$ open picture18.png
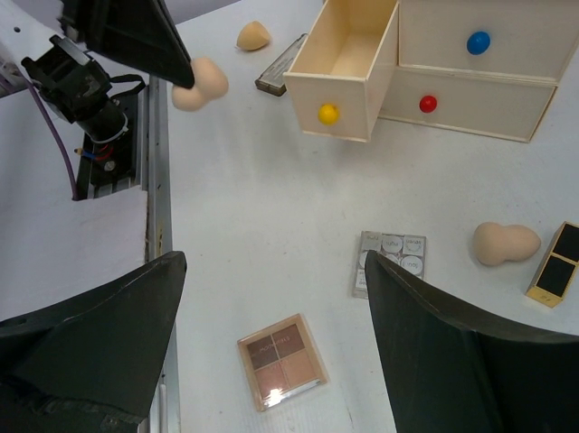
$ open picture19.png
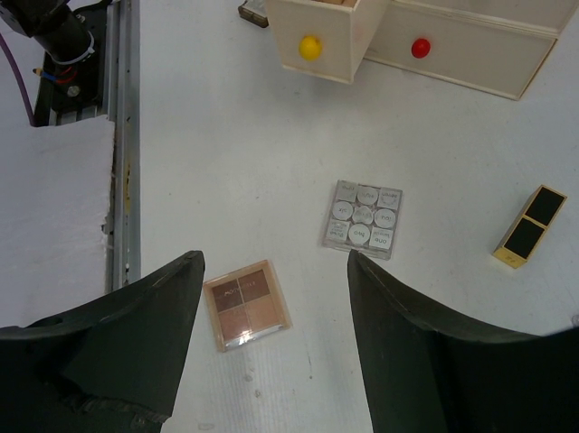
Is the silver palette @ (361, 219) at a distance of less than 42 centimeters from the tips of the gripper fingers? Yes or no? Yes
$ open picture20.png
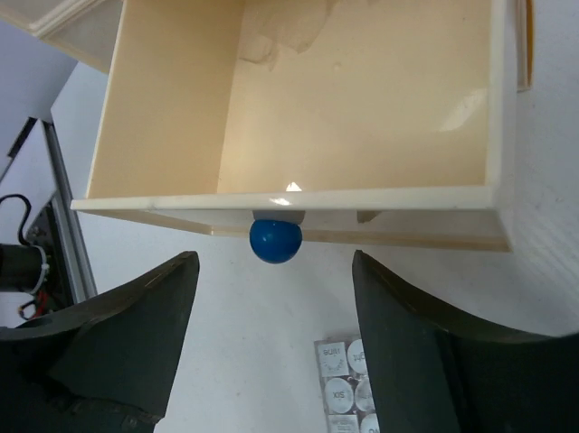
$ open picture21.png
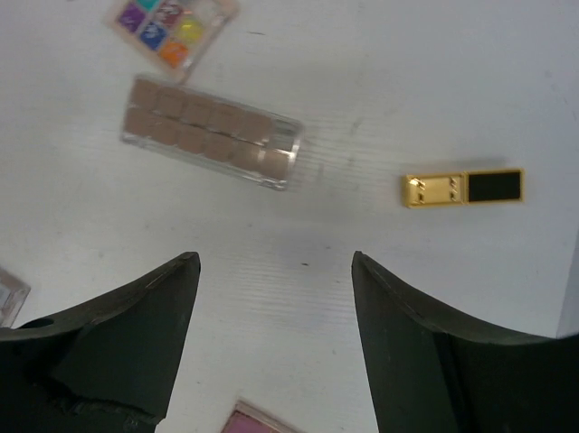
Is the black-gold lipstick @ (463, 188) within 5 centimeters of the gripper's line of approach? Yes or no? No
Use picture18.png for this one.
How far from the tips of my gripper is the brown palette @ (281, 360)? 21.4 centimeters
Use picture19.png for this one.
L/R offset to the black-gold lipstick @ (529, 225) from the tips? 21.2 centimeters to the right
